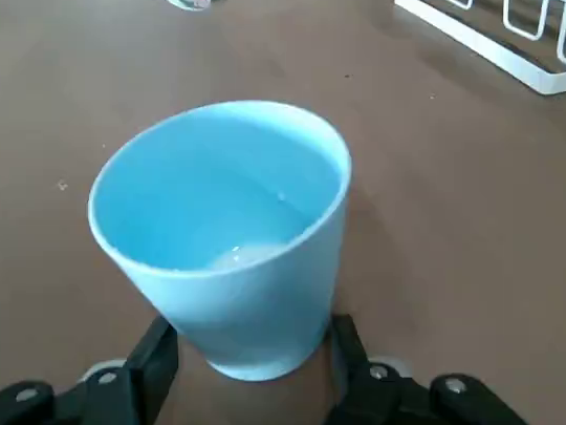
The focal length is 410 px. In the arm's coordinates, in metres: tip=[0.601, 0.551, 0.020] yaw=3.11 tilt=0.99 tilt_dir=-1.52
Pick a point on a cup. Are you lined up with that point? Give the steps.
Cup: pixel (226, 236)
Spot straight below the gripper: (262, 344)
Error right in the picture ≈ -0.013 m
Error up in the picture ≈ 0.036 m
Picture right, in the arm's axes = (cos(yaw), sin(yaw)) = (cos(3.11), sin(3.11)) = (-1.000, 0.032)
Picture up, in the arm's axes = (-sin(yaw), cos(yaw)) = (-0.032, -1.000)
Move = error right * picture right + error up * picture up = -0.013 * (-1.000, 0.032) + 0.036 * (-0.032, -1.000) = (0.012, -0.036) m
Goal = tip + move = (0.601, 0.551) + (0.012, -0.036) = (0.613, 0.515) m
Distance to move = sqrt(0.012^2 + (-0.036)^2) = 0.038 m
Lined up (within 0.02 m)? 0.038 >= 0.02, so no
